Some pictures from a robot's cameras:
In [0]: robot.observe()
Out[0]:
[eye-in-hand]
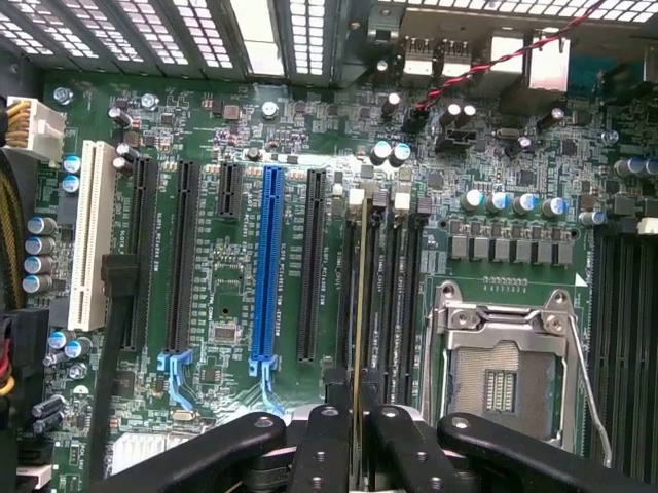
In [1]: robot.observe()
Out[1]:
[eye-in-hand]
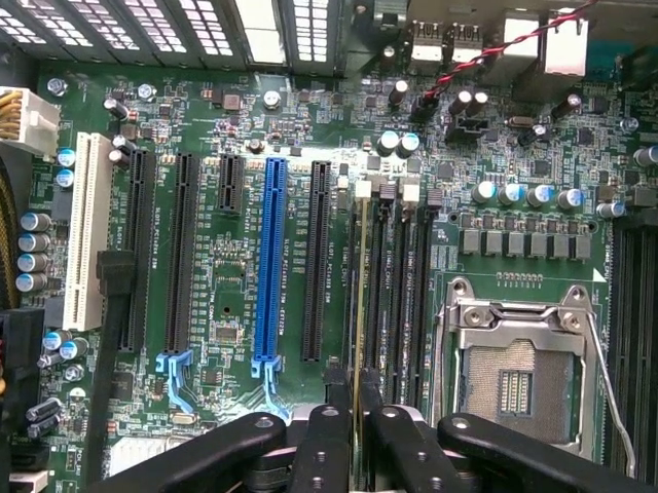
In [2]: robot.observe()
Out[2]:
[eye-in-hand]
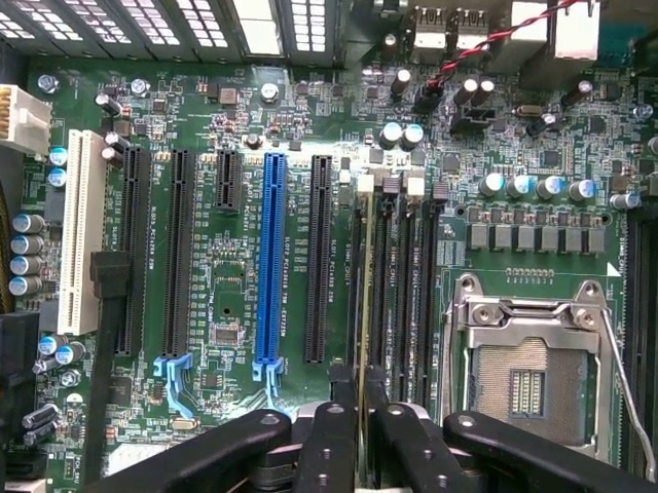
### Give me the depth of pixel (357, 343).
around 0.178 metres

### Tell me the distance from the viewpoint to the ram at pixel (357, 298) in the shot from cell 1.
around 0.184 metres

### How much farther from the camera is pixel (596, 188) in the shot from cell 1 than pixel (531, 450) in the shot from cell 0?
0.105 metres

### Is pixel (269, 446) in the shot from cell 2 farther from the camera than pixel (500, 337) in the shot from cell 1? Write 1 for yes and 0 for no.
0

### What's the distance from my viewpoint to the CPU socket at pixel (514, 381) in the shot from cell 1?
around 0.187 metres

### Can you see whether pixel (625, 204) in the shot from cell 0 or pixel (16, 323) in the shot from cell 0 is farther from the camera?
pixel (625, 204) in the shot from cell 0

